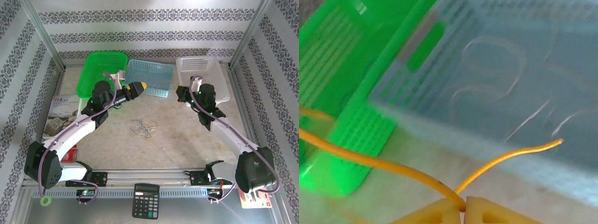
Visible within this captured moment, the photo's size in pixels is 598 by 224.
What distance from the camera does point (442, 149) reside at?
45.1cm

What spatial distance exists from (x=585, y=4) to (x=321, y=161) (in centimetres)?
32.4

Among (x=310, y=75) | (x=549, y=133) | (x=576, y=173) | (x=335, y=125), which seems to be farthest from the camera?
(x=310, y=75)

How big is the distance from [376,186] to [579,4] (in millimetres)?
311

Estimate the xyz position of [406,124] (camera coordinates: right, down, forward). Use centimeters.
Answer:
(-4.6, 1.3, 43.8)

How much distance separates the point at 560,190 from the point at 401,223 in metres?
0.279

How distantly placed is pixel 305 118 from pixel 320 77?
7.3 cm

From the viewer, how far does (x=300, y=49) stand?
62.6 centimetres

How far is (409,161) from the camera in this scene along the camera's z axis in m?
0.467

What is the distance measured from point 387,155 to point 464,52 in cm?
16.7

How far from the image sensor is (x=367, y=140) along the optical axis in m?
0.467

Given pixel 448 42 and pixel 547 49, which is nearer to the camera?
pixel 547 49

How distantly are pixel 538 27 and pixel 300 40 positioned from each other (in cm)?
38.1

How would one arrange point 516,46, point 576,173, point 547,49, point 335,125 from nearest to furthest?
point 576,173 < point 335,125 < point 547,49 < point 516,46

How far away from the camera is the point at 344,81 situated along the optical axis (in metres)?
0.652

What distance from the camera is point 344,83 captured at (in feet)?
2.132

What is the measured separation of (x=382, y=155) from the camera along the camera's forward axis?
499 millimetres

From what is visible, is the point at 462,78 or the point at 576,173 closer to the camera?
the point at 576,173

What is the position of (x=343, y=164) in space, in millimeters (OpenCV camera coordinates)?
(-117, 57, 444)

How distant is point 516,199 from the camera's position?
0.366 meters

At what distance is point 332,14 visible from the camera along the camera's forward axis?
65.8 cm

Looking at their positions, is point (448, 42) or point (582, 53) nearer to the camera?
point (582, 53)

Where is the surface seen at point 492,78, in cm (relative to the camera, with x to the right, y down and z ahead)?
(5.3, -4.1, 47.1)
